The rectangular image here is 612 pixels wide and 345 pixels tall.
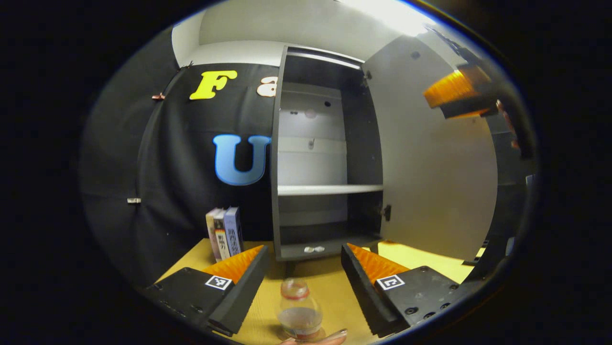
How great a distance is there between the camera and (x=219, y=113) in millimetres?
721

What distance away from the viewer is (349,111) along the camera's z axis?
66.8 cm

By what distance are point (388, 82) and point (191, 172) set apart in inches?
38.99

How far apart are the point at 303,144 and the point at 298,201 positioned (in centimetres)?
28.5

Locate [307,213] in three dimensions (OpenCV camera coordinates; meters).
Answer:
(0.010, 0.194, 0.645)

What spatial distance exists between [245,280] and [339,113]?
81.9 cm

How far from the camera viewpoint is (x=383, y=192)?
45.9 centimetres

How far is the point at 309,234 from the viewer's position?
1.776 ft

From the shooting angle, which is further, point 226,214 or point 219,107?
point 219,107

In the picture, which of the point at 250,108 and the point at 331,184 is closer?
the point at 331,184

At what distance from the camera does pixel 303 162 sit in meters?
0.666

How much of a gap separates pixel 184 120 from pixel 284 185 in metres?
0.738

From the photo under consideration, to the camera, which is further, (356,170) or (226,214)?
(356,170)

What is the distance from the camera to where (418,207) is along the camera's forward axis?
0.319 meters

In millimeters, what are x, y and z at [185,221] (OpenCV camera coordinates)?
(-656, 291, 611)

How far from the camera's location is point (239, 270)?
0.288 ft

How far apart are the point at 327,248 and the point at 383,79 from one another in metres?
0.680

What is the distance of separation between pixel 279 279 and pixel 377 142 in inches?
25.19

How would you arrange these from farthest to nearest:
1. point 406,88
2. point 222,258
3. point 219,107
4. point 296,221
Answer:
point 219,107
point 296,221
point 222,258
point 406,88

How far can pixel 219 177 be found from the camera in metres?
0.705

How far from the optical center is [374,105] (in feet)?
1.571

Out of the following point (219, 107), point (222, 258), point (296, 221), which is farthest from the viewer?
point (219, 107)

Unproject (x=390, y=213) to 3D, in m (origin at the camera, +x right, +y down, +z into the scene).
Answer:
(0.272, 0.140, 0.420)
